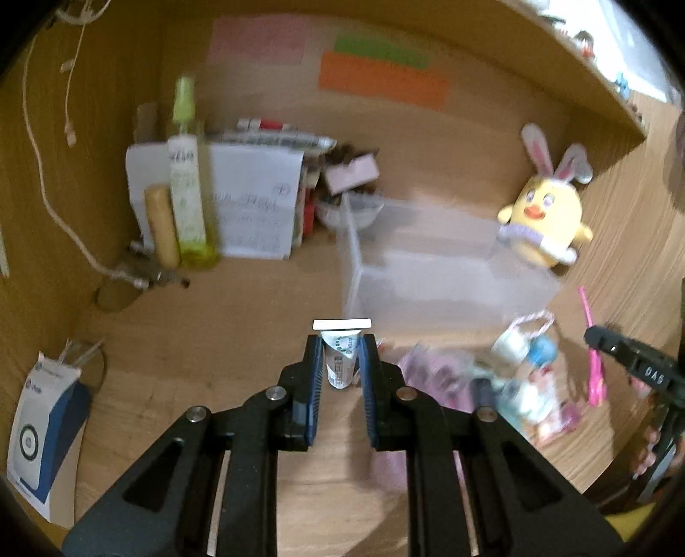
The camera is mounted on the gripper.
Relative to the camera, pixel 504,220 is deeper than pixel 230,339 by 243 mm.
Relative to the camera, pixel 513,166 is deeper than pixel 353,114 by 65 mm.
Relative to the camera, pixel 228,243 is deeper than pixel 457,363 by 109 mm.
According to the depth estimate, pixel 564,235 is 334 mm from the camera.
